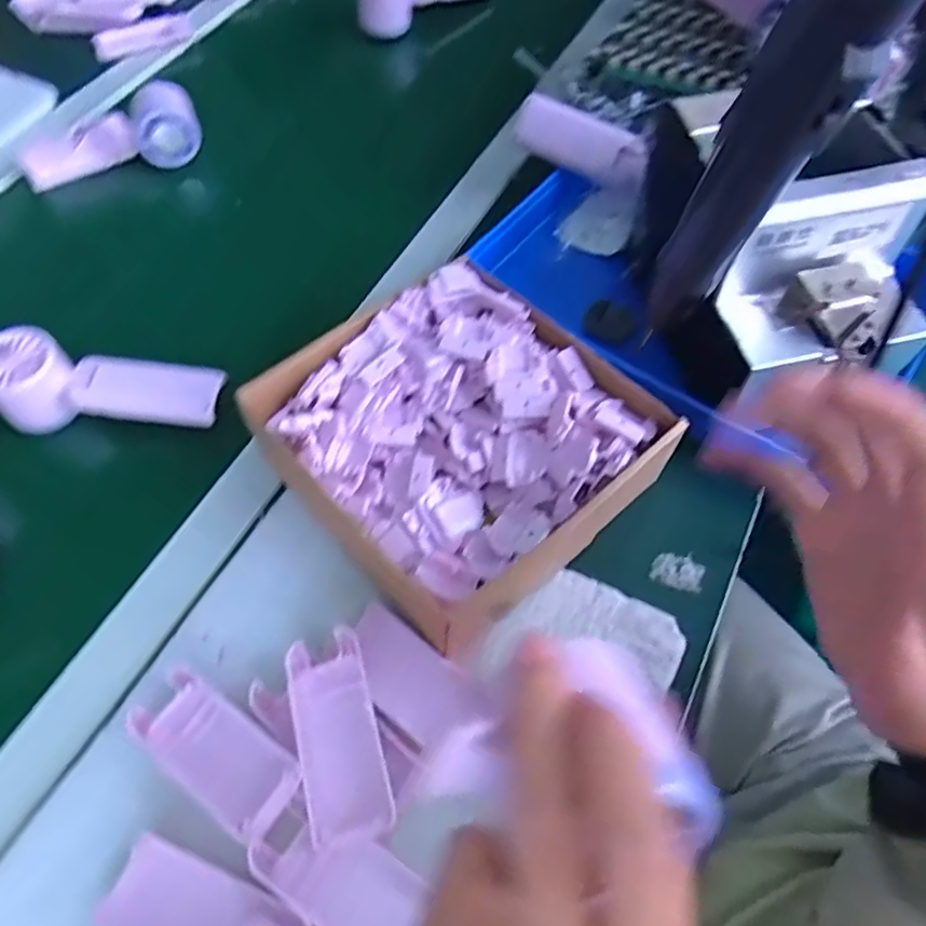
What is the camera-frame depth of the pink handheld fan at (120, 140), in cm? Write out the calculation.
Edges: (32, 190), (194, 108)
Real size parallel to the image plane ≈ 17.4 cm
Size in the image = √((194 - 32)² + (190 - 108)²) = 182 px
Focal length ≈ 670 px
Depth = focal length × real size / size in the image = 670 × 17.4 / 182 = 64.1 cm
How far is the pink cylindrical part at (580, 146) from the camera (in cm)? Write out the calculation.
Edges: (517, 117), (645, 171)
Real size parallel to the image plane ≈ 11.4 cm
Size in the image = √((645 - 517)² + (171 - 117)²) = 139 px
Depth = focal length × real size / size in the image = 670 × 11.4 / 139 = 54.9 cm
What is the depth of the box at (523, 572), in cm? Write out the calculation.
Edges: (343, 322), (561, 571)
Real size parallel to the image plane ≈ 21.4 cm
Size in the image = √((561 - 343)² + (571 - 322)²) = 331 px
Depth = focal length × real size / size in the image = 670 × 21.4 / 331 = 43.3 cm
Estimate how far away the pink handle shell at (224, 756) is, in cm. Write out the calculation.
Edges: (135, 710), (266, 835)
Real size parallel to the image plane ≈ 9.6 cm
Size in the image = √((266 - 135)² + (835 - 710)²) = 181 px
Depth = focal length × real size / size in the image = 670 × 9.6 / 181 = 35.5 cm
